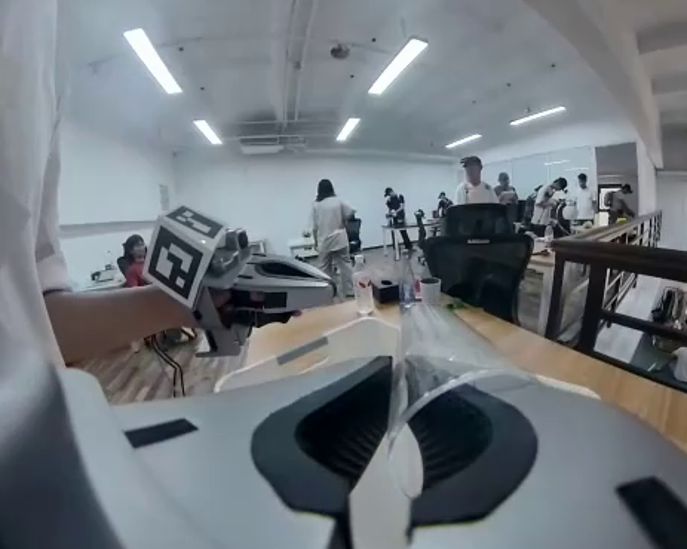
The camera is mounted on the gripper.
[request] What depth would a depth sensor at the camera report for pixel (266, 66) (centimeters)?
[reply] 248 cm
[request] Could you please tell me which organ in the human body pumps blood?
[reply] The heart
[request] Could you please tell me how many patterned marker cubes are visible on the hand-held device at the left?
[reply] There is one patterned marker cube on the device.
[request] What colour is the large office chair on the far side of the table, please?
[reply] The large office chair is black.
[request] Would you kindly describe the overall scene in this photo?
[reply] The photo shows a bright indoor workspace with white walls, ceiling lights and several people standing in the background. In the foreground, a gripper holds a clear object above a table, and an arm at the left holds another device with a patterned cube on it. A large office chair and a railing are on the right.
